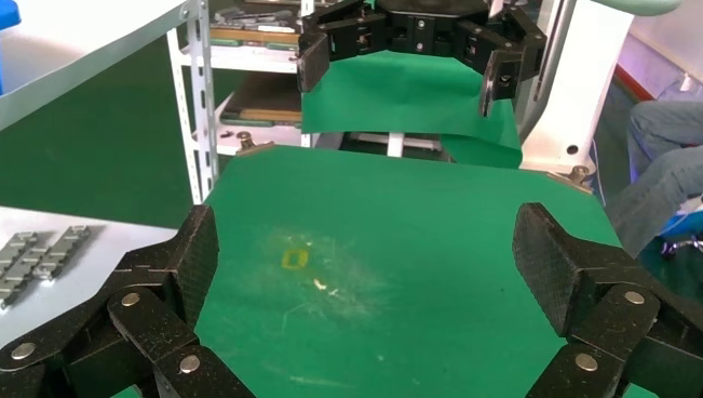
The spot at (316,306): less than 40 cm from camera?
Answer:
No
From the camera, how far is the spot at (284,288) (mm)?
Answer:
Roughly 515 mm
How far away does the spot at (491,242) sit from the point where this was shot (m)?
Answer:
Roughly 0.613 m
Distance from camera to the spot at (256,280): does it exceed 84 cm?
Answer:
No
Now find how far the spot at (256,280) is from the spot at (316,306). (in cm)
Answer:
Roughly 7.6 cm
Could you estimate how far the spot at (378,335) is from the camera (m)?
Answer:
Roughly 0.475 m
